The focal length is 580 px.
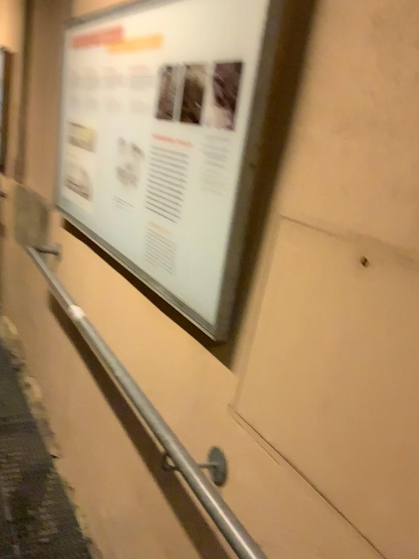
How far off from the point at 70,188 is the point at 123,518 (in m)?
1.36

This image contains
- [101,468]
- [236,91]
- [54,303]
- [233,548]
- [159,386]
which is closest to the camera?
[233,548]

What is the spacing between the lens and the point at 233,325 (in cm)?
153

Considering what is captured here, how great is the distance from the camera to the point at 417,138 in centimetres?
99

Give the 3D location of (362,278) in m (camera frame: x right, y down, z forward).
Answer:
(0.28, 0.00, 1.08)

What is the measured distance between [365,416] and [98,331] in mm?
1337

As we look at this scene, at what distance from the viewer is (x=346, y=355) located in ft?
3.68

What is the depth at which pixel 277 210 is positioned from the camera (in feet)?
4.29

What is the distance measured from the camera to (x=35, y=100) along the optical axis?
388cm

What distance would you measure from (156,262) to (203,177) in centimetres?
30

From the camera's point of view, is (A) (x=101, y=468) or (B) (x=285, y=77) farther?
(A) (x=101, y=468)

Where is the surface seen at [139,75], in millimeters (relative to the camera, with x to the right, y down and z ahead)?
(-247, -724, 2068)

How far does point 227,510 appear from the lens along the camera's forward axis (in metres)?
1.43

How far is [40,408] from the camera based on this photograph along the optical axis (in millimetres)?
3150

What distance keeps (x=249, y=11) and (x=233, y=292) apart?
722 mm

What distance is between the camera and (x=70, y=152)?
2.50m

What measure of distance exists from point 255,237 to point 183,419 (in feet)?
1.79

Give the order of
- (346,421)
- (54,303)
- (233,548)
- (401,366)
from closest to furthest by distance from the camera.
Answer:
(401,366) < (346,421) < (233,548) < (54,303)

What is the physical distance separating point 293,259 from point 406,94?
400 millimetres

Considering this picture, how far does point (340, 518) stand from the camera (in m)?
1.10

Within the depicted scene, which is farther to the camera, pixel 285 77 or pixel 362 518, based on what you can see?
pixel 285 77

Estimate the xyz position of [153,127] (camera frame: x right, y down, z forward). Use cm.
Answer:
(-19, -50, 193)
